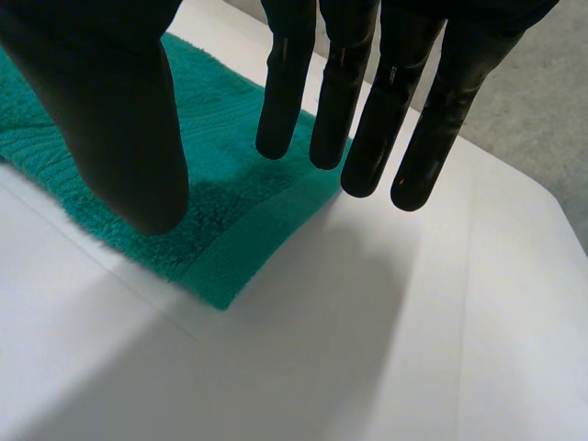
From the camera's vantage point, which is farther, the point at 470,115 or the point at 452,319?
the point at 470,115

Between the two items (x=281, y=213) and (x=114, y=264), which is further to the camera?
(x=281, y=213)

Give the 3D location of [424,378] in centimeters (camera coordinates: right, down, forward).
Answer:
(5.3, 6.4, 14.3)

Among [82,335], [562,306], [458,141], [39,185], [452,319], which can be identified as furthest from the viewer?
[458,141]

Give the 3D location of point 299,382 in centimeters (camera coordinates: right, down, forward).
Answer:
(0.3, 5.4, 11.8)

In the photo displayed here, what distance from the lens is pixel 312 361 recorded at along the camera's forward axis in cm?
12.6

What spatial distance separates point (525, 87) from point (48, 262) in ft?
1.92

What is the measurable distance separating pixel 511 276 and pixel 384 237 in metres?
0.11

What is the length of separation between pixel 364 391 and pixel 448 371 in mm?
48

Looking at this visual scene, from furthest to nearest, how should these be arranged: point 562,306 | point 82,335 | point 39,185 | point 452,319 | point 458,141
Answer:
1. point 458,141
2. point 562,306
3. point 452,319
4. point 39,185
5. point 82,335

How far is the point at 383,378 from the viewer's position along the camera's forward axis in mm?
134

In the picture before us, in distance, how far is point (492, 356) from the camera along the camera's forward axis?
172mm

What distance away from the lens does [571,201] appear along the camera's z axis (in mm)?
523

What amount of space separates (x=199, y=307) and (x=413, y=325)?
0.10 m

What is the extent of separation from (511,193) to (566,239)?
73 mm

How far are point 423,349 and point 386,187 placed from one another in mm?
140

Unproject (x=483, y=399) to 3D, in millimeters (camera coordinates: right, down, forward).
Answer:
(80, 75, 148)

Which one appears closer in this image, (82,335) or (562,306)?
(82,335)

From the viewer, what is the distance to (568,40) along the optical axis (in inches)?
17.98

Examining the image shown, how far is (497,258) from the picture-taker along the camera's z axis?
260mm

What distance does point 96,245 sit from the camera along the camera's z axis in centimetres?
12.3

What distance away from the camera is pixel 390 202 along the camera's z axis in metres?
0.25

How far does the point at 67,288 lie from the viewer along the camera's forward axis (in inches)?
4.25
